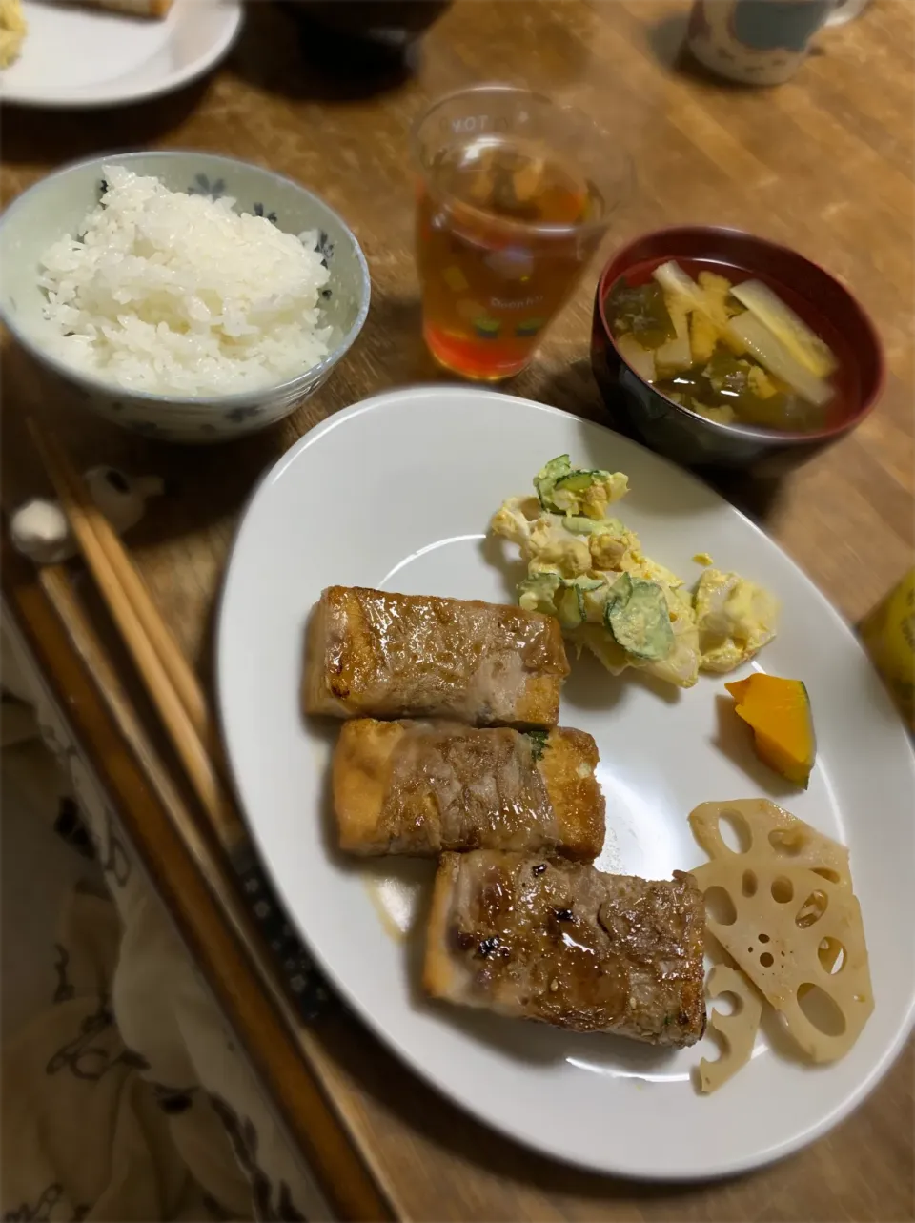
Setting the cucumber slice at pixel (640, 619) against the pork-wrapped fried tofu roll at pixel (568, 946), the bigger one is the pork-wrapped fried tofu roll.
The camera sees the cucumber slice at pixel (640, 619) at a depth of 41.2 cm.
Width-wise, the pork-wrapped fried tofu roll at pixel (568, 946) comes in at 4.4 cm.
The overall length of the drinking glass works out to 9.9 cm.
